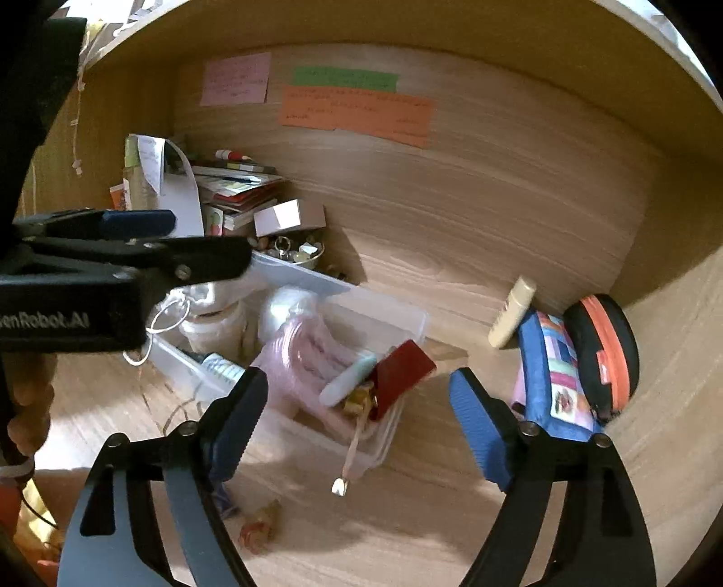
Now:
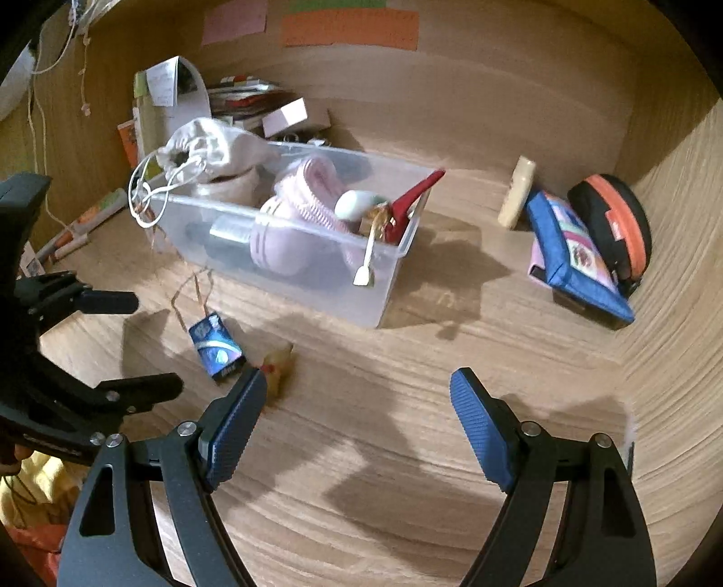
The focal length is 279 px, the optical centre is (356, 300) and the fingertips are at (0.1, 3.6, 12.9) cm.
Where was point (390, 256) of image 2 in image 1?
[366, 464]
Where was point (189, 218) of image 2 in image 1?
[175, 362]
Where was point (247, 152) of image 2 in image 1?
[232, 288]
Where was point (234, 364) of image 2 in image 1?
[228, 512]
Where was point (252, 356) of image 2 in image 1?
[242, 505]
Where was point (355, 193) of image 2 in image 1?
[341, 379]
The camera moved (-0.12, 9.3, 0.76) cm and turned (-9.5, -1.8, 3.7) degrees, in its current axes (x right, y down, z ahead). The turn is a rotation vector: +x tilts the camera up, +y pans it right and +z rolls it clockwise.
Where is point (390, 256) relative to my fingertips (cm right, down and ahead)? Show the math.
Same point in image 1: (366, 464)
Lens distortion: too large to triangulate
Estimated depth ≈ 14.6 cm
Right of the camera = (x - centre x) * depth / focal length = (390 - 356) * 14.6 / 279 = 1.8 cm
Down from the camera = (y - centre y) * depth / focal length = (256 - 300) * 14.6 / 279 = -2.3 cm
Offset = (right, down, depth) - fingertips = (1.8, -2.3, 14.6) - (0.1, 3.6, 12.9) = (1.7, -5.9, 1.7) cm
Is that point where the fingertips would close? no
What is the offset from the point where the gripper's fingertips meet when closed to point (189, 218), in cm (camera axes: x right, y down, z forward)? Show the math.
Same point in image 1: (175, 362)
Lens distortion: too large to triangulate
Estimated depth ≈ 18.6 cm
Right of the camera ≈ -13.3 cm
Down from the camera ≈ -6.5 cm
Offset = (right, down, depth) - fingertips = (-13.3, -6.5, 18.6) - (0.1, 3.6, 12.9) = (-13.4, -10.1, 5.7) cm
Is that point where the fingertips would close? no
